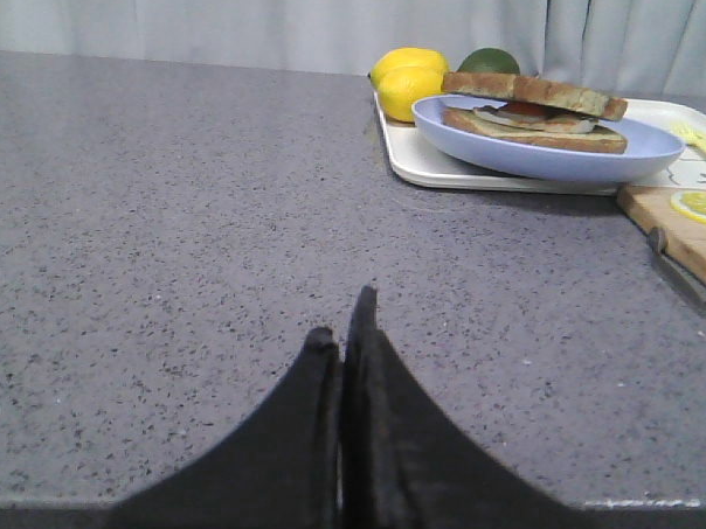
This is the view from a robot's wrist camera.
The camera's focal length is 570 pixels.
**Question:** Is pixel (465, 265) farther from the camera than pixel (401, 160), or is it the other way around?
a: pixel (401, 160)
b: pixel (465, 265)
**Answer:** a

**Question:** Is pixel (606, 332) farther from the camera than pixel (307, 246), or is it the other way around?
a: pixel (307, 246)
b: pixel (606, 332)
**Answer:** a

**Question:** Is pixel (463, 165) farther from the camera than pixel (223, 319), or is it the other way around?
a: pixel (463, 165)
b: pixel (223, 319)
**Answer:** a

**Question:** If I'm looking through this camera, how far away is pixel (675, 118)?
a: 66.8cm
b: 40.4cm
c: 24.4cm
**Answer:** a

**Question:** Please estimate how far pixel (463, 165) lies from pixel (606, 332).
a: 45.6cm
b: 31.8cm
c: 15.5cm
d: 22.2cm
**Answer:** d

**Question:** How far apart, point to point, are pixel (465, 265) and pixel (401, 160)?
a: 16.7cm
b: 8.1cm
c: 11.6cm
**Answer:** a

